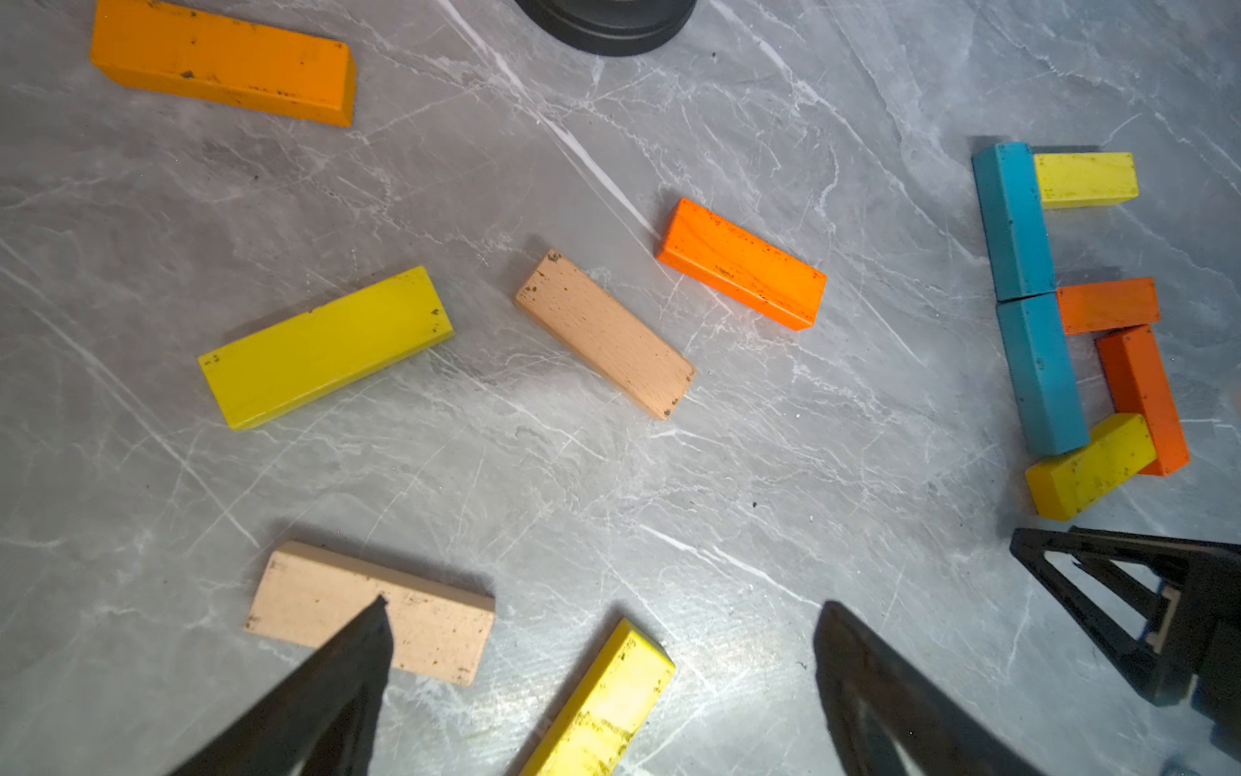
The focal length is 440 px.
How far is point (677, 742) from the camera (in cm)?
21.0
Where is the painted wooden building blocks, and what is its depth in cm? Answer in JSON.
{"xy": [1042, 376], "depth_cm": 26.1}
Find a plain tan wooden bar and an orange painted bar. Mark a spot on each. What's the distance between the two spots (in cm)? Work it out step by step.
Plain tan wooden bar: at (605, 331), depth ≈ 20.2 cm
Orange painted bar: at (738, 266), depth ≈ 22.0 cm
Gap in the image plane ≈ 7.5 cm
Depth gap = 22.0 − 20.2 = 1.8 cm
Straight-line distance = √(gap in the image plane² + depth gap²) = √(7.5² + 1.8²) = 7.7 cm
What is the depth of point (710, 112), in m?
0.24
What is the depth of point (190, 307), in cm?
17.8
